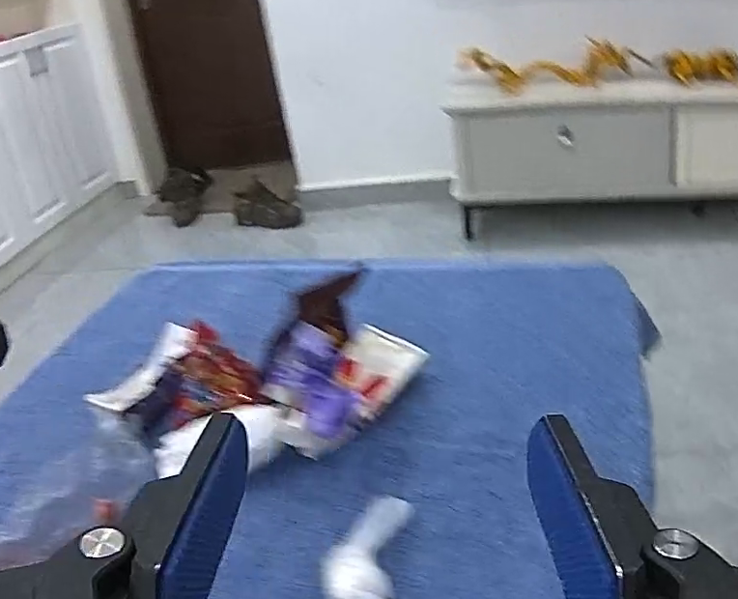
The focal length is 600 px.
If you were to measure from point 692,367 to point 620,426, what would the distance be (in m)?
0.836

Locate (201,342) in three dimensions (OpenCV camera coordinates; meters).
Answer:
(-0.132, 0.034, 0.459)

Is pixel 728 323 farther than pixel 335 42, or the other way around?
pixel 335 42

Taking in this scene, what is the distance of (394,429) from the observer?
1.455 ft

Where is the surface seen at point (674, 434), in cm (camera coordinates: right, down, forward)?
(54.0, 24.4, 94.6)

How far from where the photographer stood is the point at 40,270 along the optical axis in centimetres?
224.0

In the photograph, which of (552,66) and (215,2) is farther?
(215,2)

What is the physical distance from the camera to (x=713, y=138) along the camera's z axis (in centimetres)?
140.7

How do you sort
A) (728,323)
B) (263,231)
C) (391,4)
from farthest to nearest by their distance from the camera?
(263,231) → (391,4) → (728,323)

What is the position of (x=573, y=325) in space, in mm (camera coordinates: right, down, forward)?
(183, 24, 517)

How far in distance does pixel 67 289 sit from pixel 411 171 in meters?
1.327

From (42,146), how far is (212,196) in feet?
2.689

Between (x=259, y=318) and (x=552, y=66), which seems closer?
(x=259, y=318)

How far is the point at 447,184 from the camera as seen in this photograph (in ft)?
6.474

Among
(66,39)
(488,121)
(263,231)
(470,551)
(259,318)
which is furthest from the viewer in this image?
(66,39)

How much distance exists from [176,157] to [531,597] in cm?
295.7

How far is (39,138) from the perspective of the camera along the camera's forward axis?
2.243m

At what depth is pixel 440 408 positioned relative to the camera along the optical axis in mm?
456

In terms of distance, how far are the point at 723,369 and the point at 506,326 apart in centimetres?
79.7

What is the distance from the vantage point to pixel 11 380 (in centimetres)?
152.3

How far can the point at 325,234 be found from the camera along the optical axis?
6.481ft

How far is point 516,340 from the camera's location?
0.513 metres

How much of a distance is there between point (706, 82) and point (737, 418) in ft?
3.372
